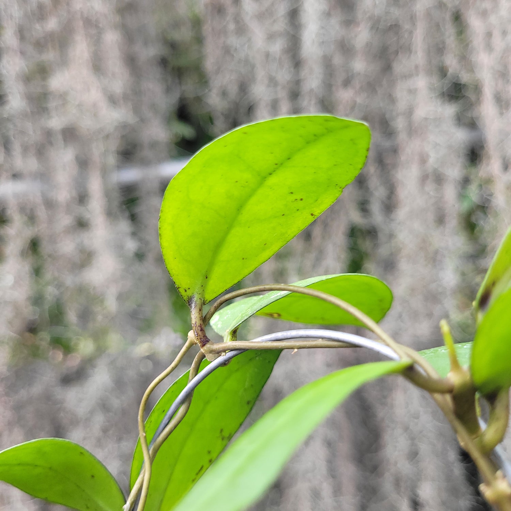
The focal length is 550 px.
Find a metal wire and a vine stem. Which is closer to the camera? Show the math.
Metal wire: at (269, 339), depth ≈ 23.4 cm
Vine stem: at (354, 312), depth ≈ 19.8 cm
Depths: 19.8 < 23.4
Closer: vine stem
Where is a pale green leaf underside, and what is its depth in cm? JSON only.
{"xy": [254, 196], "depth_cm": 23.2}
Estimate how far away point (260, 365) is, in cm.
27.2
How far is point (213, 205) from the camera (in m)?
0.229
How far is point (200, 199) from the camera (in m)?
0.225
